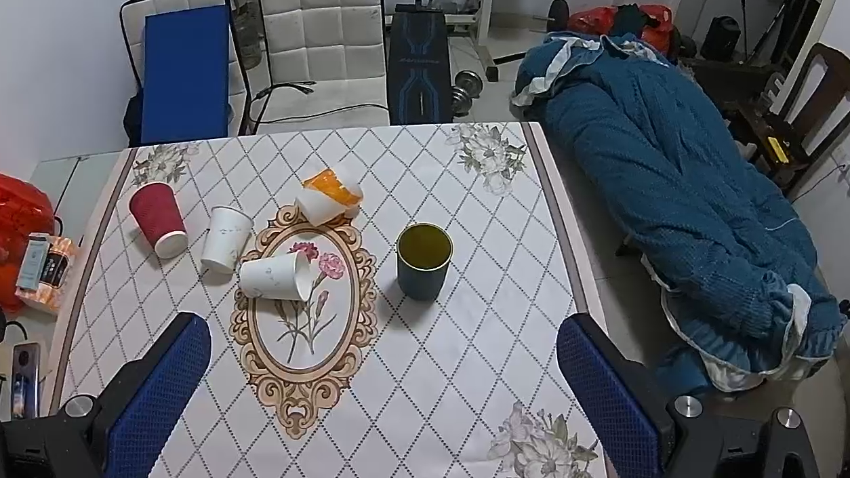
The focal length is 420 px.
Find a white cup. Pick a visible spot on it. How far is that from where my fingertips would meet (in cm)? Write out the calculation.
Where the fingertips would meet: pixel (385, 312), depth ≈ 12.9 cm
White cup: pixel (282, 275), depth ≈ 54.8 cm
Forward = object depth - fingertip depth = 54.8 - 12.9 = 41.9 cm
Right of the fingertips ≈ -13.5 cm
Down from the fingertips ≈ 7.0 cm
Distance = sqrt(forward^2 + right^2 + down^2) = sqrt(41.9^2 + (-13.5)^2 + 7.0^2) = 44.6 cm
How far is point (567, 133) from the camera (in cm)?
152.1
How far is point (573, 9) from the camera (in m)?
2.349
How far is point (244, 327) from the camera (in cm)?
56.5
